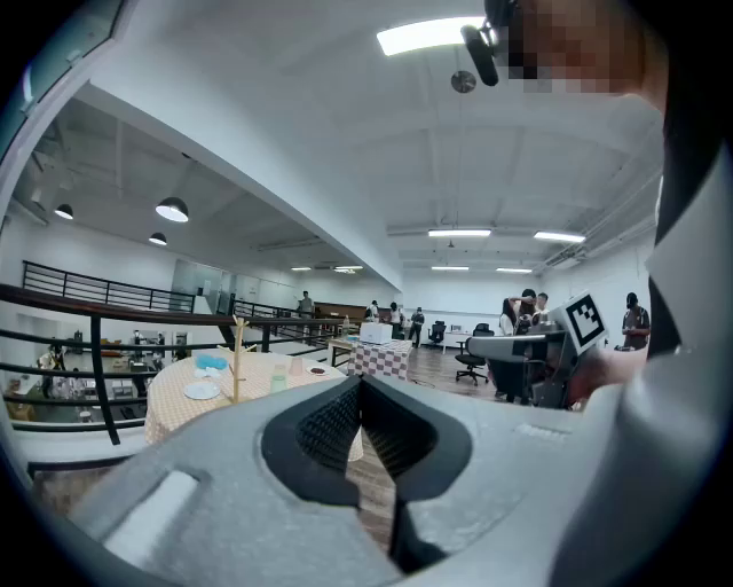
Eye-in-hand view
Work out how far pixel <479, 338> is from the camera's viewpoint.
(a) 0.29 m
(b) 0.19 m
(b) 0.19 m
distance from camera to pixel <459, 304>?
(a) 8.79 m
(b) 3.93 m
(c) 5.88 m
(c) 5.88 m
How far into the scene is pixel <438, 312>, counting from the camera?
(a) 6.14 m
(b) 34.15 m
(c) 10.88 m
(d) 19.28 m
(a) 6.14 m
